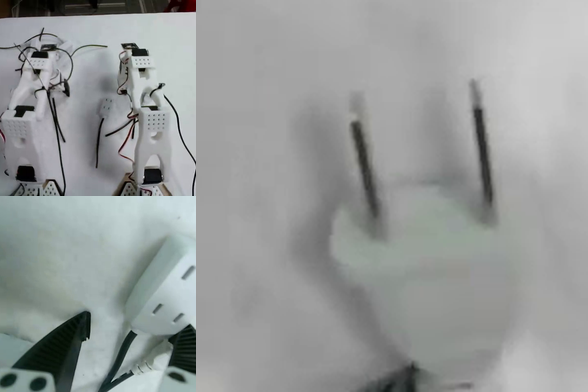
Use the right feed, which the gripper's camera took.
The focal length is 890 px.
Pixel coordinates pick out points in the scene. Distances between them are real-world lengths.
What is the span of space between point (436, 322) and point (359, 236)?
0.052 ft

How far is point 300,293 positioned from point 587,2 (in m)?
0.053

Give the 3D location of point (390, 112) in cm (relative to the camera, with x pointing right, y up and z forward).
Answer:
(0.0, 1.0, 11.0)

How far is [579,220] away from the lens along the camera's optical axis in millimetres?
116

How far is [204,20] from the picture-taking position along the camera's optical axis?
10.5 centimetres

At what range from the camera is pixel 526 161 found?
0.113 metres

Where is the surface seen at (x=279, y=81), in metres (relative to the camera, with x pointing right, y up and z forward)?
(-0.013, 0.014, 0.108)

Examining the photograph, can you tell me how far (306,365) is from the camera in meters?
0.126

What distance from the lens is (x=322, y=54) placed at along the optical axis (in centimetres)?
10.7

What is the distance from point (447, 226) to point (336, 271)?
1.7 cm

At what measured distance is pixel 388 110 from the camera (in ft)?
0.362

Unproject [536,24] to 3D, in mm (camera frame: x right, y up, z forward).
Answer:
(17, 20, 105)

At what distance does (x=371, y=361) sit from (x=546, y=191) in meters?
0.035

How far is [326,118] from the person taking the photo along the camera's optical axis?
0.363 feet

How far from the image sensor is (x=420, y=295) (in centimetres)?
11.7

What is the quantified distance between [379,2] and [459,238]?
0.032 meters

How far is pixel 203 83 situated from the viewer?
0.108 metres
